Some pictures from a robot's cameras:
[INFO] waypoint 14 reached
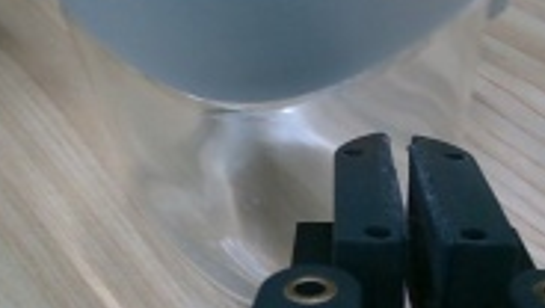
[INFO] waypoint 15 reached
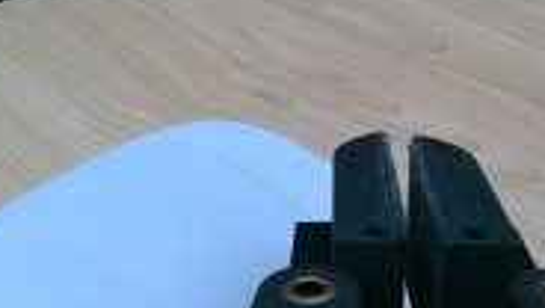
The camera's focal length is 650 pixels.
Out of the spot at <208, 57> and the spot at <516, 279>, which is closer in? spot at <516, 279>
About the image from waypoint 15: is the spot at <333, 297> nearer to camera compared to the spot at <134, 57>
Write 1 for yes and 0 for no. 1
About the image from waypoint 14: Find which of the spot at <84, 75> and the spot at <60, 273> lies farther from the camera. spot at <84, 75>
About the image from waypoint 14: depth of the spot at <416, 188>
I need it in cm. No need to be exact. 9
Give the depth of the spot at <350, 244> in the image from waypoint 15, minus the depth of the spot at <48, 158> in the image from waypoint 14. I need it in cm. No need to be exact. -12
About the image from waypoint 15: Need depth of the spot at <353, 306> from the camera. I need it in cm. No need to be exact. 7
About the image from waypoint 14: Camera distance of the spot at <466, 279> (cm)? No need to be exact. 7
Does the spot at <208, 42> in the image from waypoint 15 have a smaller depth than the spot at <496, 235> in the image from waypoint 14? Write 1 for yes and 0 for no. 0
